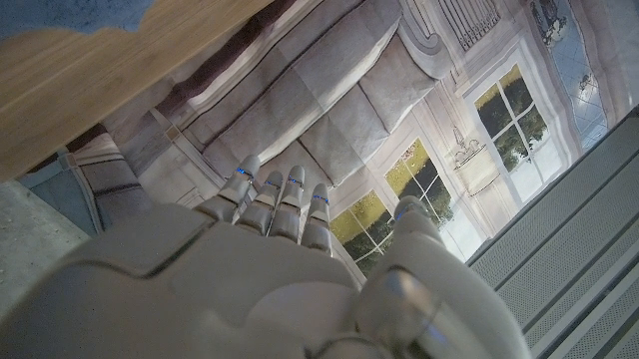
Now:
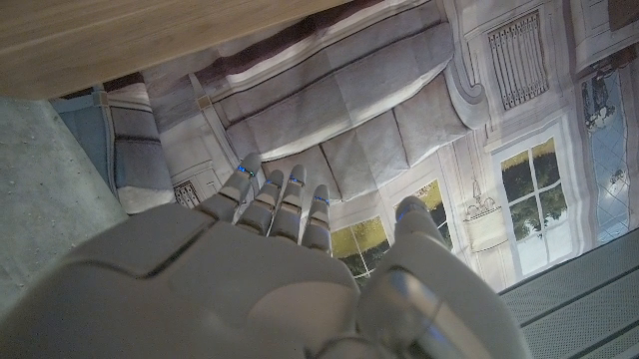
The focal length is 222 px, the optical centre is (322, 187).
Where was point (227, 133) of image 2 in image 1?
[204, 156]
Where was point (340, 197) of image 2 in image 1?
[332, 184]
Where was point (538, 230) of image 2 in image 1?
[526, 156]
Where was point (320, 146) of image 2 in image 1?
[299, 140]
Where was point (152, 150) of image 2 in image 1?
[134, 195]
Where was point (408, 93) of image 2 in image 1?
[369, 62]
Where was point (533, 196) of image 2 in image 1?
[513, 125]
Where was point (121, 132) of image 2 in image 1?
[98, 187]
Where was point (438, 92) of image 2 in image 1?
[398, 53]
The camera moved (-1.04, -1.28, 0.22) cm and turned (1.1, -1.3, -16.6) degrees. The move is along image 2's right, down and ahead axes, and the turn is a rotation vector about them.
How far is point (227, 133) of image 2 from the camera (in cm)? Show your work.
In image 1: (204, 156)
Lens distortion: small
Without the rotation = (204, 156) rotated by (-1.1, 1.3, 16.6) degrees = (224, 129)
Parallax in y = 129 - 133 = -4 px, too small to triangulate
Depth ≈ 50.9 cm
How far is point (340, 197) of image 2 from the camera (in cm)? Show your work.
In image 1: (332, 184)
Lens distortion: small
Without the rotation = (332, 184) rotated by (-1.1, 1.3, 16.6) degrees = (337, 192)
Parallax in y = 192 - 197 = -5 px, too small to triangulate
Depth ≈ 59.0 cm
